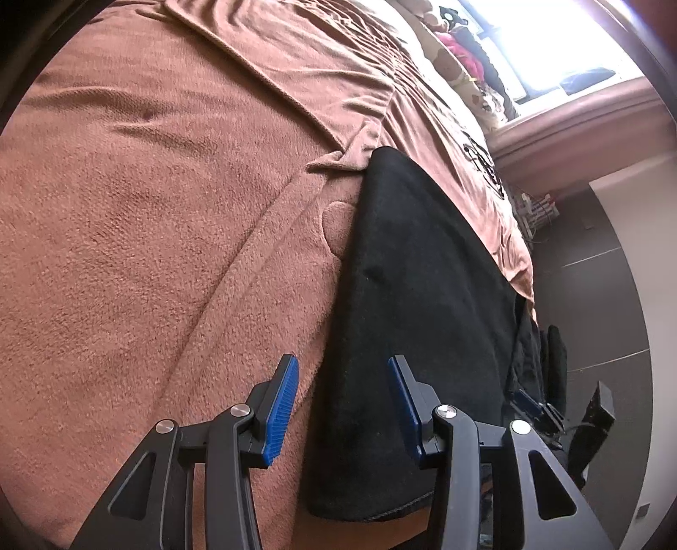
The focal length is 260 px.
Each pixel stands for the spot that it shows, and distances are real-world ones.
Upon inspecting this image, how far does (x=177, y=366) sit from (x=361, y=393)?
0.089m

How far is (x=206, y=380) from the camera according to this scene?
93 millimetres

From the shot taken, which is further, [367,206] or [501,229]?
[501,229]

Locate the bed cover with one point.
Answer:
(160, 203)

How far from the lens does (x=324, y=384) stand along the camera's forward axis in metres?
0.128

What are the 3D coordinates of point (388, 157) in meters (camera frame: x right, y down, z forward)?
(0.045, -0.127, 0.218)

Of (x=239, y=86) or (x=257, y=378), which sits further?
(x=239, y=86)

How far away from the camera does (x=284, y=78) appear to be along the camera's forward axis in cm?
18.1

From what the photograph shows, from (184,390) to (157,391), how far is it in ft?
0.039

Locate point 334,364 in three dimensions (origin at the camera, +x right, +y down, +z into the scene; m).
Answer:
(-0.003, 0.037, 0.131)

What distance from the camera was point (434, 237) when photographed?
0.211 m

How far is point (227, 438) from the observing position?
0.060 metres

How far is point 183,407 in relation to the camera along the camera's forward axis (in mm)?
82

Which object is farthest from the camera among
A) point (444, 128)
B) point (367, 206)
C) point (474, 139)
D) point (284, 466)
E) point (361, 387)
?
point (474, 139)

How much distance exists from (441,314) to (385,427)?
97 millimetres

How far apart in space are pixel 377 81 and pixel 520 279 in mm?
566

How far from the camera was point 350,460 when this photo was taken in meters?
0.108

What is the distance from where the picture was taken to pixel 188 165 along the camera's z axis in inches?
4.27
